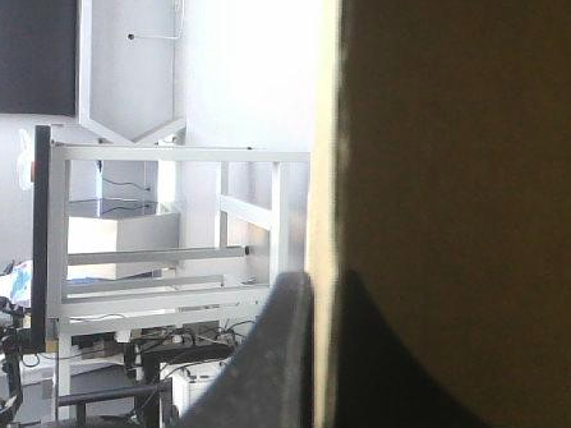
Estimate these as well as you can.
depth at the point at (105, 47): 448 cm.
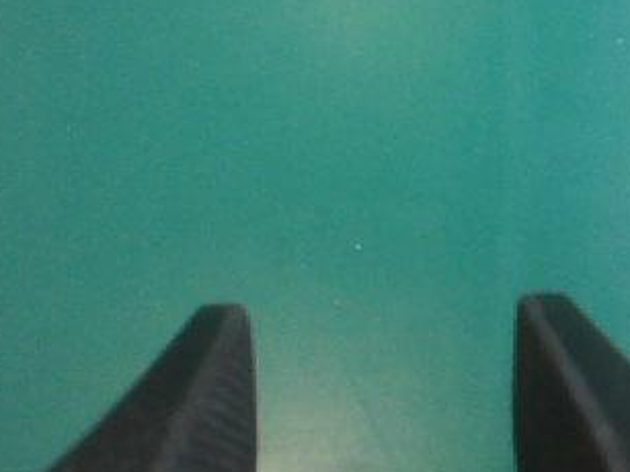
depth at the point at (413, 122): 29 cm.
